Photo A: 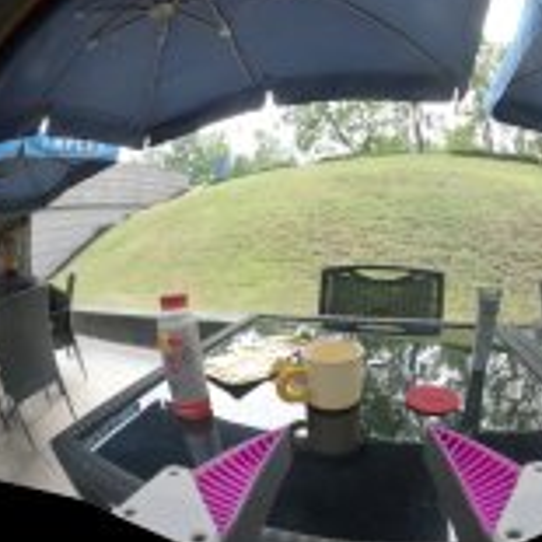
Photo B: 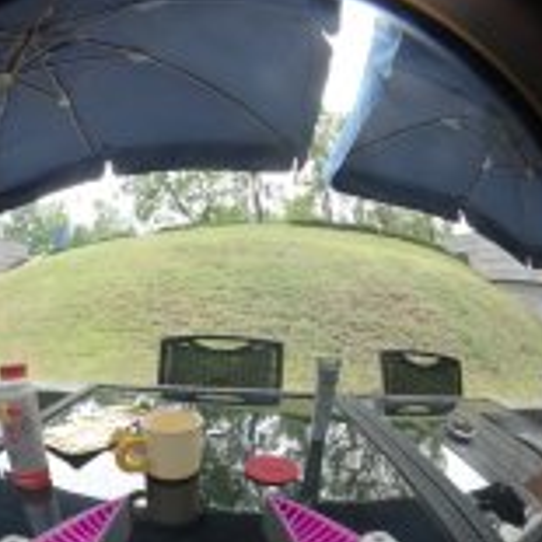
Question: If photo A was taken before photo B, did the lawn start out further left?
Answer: No.

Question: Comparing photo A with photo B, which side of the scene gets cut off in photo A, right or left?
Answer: Right.

